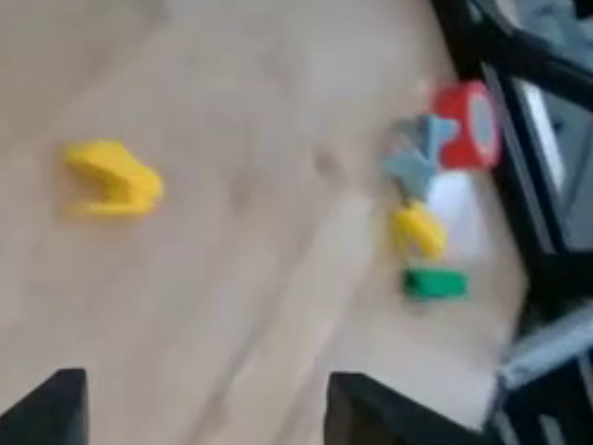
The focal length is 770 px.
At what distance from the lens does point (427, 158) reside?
51.0cm

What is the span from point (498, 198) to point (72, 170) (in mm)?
455

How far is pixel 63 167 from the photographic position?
0.913ft

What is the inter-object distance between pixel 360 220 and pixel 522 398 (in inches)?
15.36

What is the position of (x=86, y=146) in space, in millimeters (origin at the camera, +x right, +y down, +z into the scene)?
(-77, -28, 277)

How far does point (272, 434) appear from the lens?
0.371m

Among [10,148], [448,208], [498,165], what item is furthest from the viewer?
[498,165]

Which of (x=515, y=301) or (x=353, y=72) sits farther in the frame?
(x=515, y=301)

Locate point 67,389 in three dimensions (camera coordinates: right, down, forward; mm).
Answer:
(-29, 21, 94)

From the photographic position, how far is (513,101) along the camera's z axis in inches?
26.30

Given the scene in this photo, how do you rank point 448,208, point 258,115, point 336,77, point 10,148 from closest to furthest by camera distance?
point 10,148
point 258,115
point 336,77
point 448,208

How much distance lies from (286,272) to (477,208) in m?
0.270

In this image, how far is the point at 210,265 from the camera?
1.139 feet

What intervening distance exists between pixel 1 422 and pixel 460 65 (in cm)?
57.8

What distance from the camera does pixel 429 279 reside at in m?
0.504

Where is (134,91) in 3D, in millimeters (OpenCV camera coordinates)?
(-67, -55, 317)

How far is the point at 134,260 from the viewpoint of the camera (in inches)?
12.01

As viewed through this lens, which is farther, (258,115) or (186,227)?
(258,115)

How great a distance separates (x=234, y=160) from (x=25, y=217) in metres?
0.130

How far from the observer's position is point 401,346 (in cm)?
49.6

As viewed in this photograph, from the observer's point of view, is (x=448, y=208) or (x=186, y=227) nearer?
(x=186, y=227)

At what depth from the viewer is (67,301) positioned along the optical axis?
0.895ft

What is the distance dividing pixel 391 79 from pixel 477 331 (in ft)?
0.656
